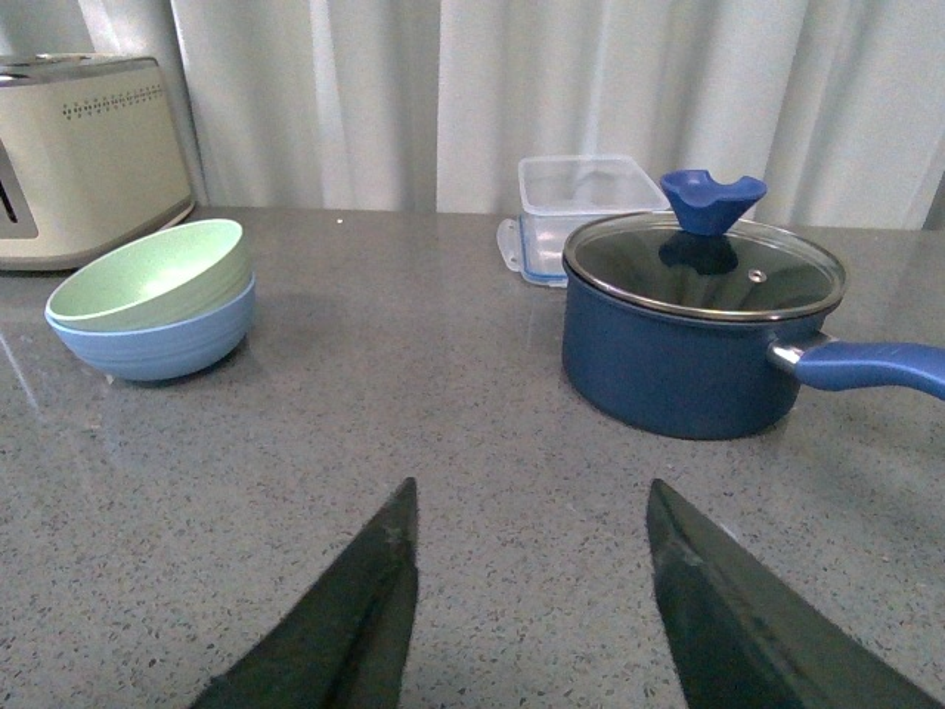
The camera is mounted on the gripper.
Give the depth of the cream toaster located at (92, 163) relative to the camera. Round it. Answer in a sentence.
Along the camera's viewing axis, the cream toaster located at (92, 163) is 55 centimetres out.
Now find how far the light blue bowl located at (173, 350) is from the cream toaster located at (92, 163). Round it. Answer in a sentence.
Going straight from the cream toaster located at (92, 163) to the light blue bowl located at (173, 350) covers 31 centimetres.
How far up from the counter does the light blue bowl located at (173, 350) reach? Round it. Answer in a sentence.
The light blue bowl located at (173, 350) rises 5 centimetres from the counter.
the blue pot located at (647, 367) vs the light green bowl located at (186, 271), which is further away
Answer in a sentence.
Out of the blue pot located at (647, 367) and the light green bowl located at (186, 271), the one further from the camera is the light green bowl.
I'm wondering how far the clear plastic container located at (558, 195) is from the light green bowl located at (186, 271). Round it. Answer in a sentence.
The direct distance between the light green bowl located at (186, 271) and the clear plastic container located at (558, 195) works out to 44 centimetres.
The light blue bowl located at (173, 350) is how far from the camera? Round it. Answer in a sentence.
The camera is separated from the light blue bowl located at (173, 350) by 37 centimetres.
